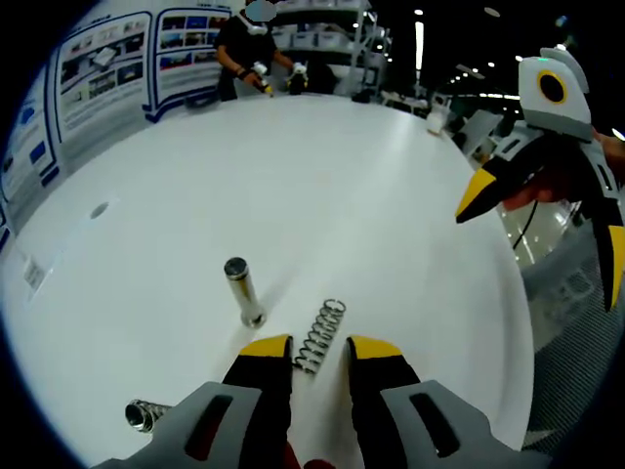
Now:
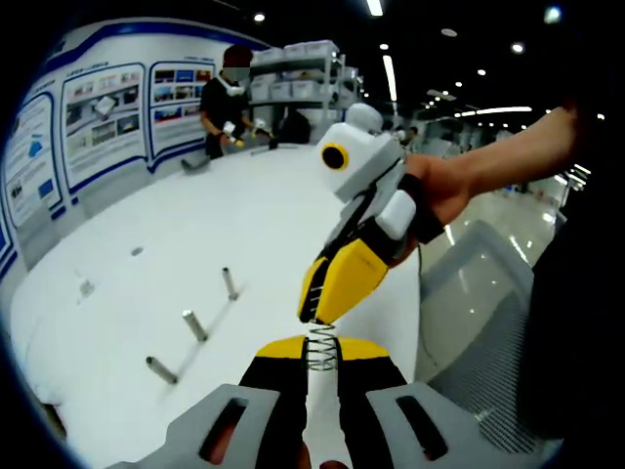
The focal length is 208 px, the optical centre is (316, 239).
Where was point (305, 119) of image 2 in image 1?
[330, 71]
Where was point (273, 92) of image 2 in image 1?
[296, 41]
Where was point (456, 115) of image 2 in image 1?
[482, 95]
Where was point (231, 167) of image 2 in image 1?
[247, 106]
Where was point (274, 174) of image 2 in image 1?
[304, 114]
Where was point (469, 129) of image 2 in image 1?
[495, 111]
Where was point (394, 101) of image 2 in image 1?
[418, 69]
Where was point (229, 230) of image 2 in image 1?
[244, 173]
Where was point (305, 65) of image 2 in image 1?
[332, 18]
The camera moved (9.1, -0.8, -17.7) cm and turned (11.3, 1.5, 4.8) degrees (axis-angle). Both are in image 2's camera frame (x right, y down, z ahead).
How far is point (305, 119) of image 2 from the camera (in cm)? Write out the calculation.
Same point in image 1: (330, 71)
Lens distortion: too large to triangulate
Estimated depth ~ 211.6 cm
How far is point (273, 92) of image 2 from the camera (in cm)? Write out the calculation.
Same point in image 1: (296, 41)
Lens distortion: too large to triangulate
Estimated depth ~ 210.4 cm
